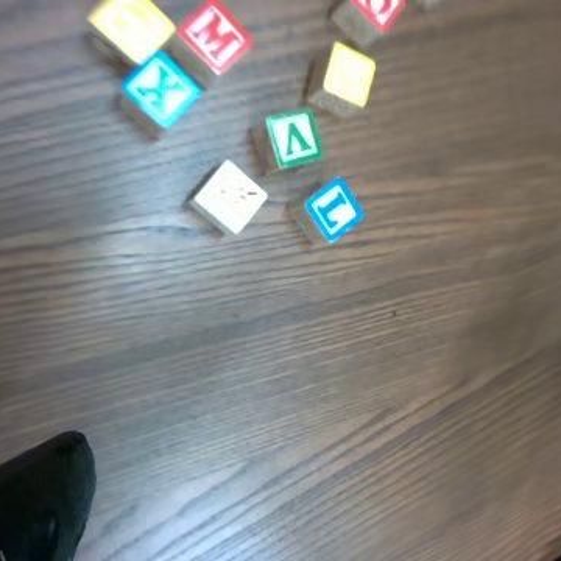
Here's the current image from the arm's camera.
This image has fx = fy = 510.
Which way should the camera turn, left or right, for the blue block at (161,88) to leave the frame before whatever is at the centre of the current view does?
(A) right (B) left
A
If the gripper was sweeping rightward in the camera view to line up with the blue block at (161,88) and stopped now, which describes its error, stopped short or overshot?
(A) stopped short (B) overshot
B
